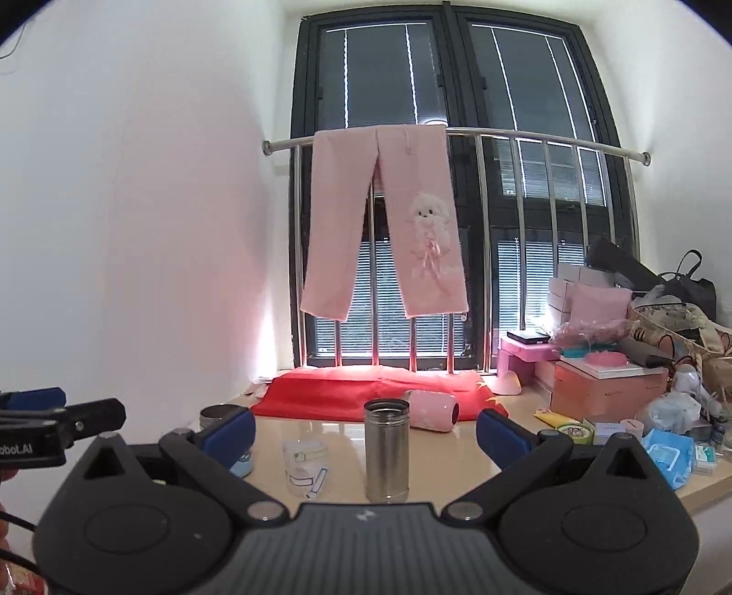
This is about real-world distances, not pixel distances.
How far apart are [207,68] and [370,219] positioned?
2.401 feet

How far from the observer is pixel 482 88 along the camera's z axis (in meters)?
1.092

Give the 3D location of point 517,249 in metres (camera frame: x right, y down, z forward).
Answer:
(0.542, -0.288, 1.142)

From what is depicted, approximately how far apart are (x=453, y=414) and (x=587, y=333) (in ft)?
1.220

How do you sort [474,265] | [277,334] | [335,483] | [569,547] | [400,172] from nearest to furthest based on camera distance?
[569,547] → [335,483] → [400,172] → [474,265] → [277,334]

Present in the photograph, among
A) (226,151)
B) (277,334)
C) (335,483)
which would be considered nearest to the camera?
(335,483)

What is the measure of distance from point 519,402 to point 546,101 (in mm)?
1262

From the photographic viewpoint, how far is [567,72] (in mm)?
1033

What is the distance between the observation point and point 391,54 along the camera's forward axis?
1.138 meters

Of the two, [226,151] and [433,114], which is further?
[433,114]

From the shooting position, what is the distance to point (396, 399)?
463 mm

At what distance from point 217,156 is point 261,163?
30.7cm

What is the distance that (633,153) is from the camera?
0.915 meters

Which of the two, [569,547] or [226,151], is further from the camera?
[226,151]

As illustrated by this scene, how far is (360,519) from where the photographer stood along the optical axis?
0.175 feet

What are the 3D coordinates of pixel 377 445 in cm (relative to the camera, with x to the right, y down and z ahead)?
(1.0, 15.5, 43.4)

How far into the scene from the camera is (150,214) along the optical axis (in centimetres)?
57.1

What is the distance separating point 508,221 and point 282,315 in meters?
0.922

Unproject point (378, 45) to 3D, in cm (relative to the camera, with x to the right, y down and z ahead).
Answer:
(3.9, -127.8, 114.0)

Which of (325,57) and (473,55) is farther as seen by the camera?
(325,57)

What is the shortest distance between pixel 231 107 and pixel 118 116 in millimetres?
505

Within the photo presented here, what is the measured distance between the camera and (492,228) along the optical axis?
1129 mm

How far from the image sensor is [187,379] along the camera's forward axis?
0.724 m
